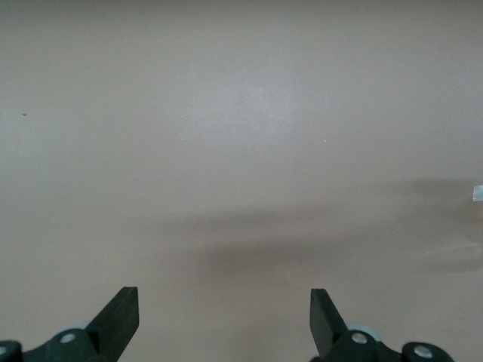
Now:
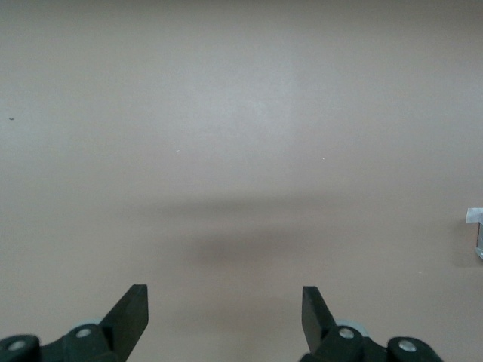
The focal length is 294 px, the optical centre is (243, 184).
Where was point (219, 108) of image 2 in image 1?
[221, 97]
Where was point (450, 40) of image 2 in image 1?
[447, 19]
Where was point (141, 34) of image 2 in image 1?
[144, 28]
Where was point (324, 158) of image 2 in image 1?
[325, 142]
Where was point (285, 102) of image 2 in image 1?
[285, 88]
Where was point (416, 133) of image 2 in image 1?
[417, 113]
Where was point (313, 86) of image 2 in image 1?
[312, 71]
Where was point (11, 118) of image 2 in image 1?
[24, 114]
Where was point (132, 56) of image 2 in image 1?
[136, 50]
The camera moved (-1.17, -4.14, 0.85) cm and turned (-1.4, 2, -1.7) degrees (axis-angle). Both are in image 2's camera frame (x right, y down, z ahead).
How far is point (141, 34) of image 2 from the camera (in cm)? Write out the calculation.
Match in image 1: (144, 28)
Lens distortion: small
With the camera's turn undone = (144, 28) rotated by (1.4, -2, 1.7) degrees = (136, 14)
Shift in y = 14 - 34 = -20 px
Pixels from centre = 14 - 184 = -170 px
Depth = (focal length × move down - pixels from centre × move ahead) / shift = (294 × (-4.14) - (-170) × 0.85) / (-20) = (-1217.16 - (-144.5)) / (-20) = -1072.66 / (-20) = 53.6 cm
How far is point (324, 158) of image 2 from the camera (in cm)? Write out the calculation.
Match in image 1: (325, 142)
Lens distortion: small
With the camera's turn undone = (325, 142) rotated by (1.4, -2, 1.7) degrees = (316, 137)
Shift in y = 137 - 158 = -21 px
Pixels from centre = 137 - 184 = -47 px
Depth = (focal length × move down - pixels from centre × move ahead) / shift = (294 × (-4.14) - (-47) × 0.85) / (-21) = (-1217.16 - (-39.95)) / (-21) = -1177.21 / (-21) = 56.1 cm
